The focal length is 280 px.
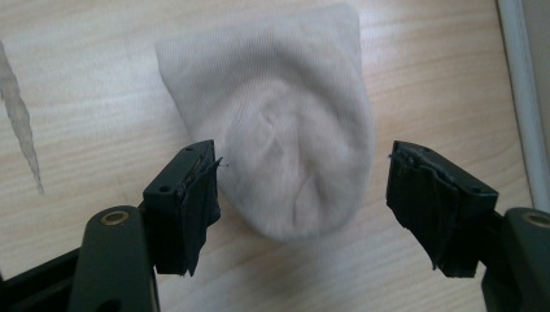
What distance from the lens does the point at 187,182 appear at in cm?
7.5

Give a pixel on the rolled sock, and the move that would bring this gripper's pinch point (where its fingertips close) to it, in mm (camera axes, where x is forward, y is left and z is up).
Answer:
[286,130], offset (12, 5, 19)

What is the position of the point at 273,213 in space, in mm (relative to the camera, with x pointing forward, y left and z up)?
(138, 1, -28)

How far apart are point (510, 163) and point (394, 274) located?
9.1cm

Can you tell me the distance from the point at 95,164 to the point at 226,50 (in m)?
0.082

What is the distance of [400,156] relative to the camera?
9.3cm

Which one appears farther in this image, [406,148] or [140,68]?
[140,68]

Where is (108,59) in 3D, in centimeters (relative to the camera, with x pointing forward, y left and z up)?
(12.9, 7.7, 4.5)

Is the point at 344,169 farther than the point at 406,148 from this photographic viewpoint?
Yes

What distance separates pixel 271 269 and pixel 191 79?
0.101 m

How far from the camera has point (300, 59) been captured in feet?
0.379

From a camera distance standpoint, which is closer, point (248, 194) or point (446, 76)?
point (248, 194)

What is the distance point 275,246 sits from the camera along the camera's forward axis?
145 mm

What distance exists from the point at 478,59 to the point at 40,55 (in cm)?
21.7

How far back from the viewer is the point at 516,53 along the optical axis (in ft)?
0.486

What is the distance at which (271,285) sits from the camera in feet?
0.481

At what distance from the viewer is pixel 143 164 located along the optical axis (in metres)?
0.134

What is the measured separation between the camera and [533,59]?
0.144 metres
